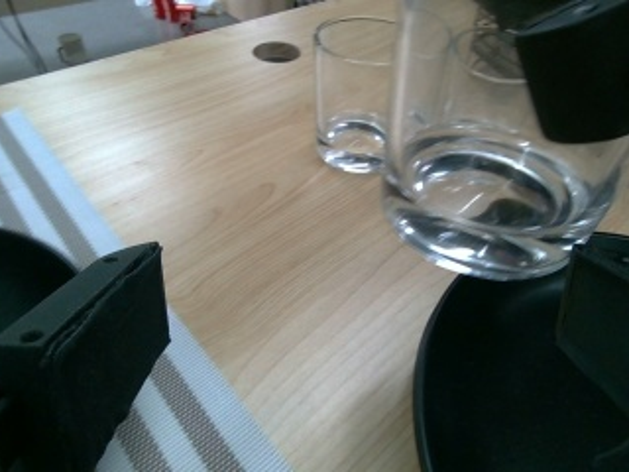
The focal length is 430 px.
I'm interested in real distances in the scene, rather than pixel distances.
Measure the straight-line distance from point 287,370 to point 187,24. 2.219 m
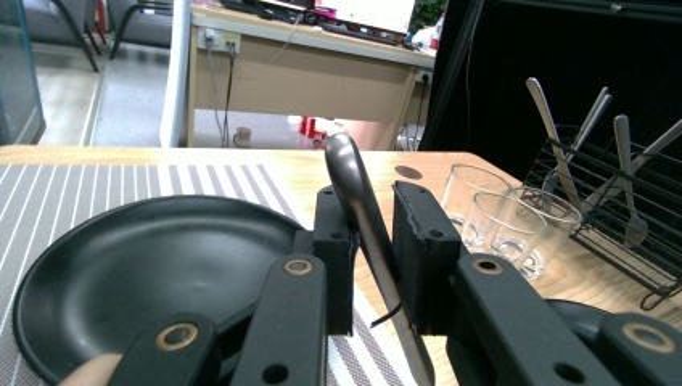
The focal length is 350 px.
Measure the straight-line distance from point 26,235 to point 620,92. 1.489 m
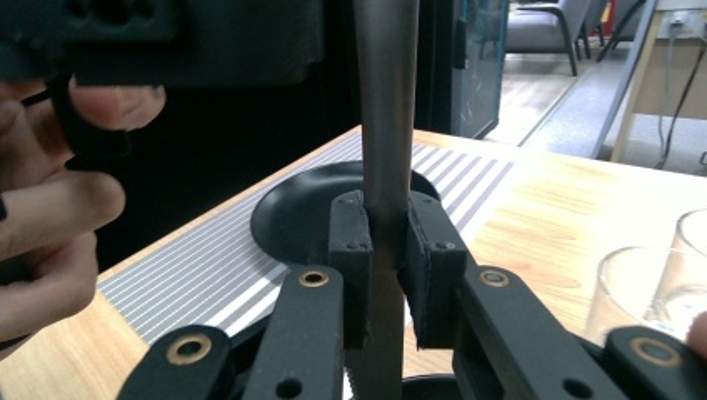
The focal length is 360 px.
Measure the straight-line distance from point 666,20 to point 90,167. 1.779 m
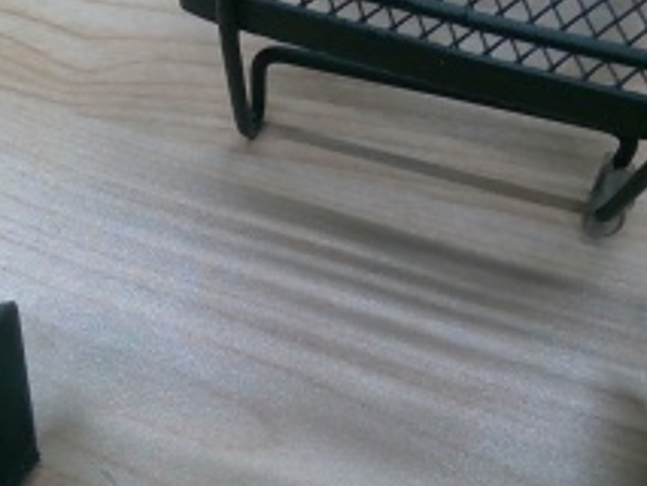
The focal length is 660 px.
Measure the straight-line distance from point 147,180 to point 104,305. 0.025 m
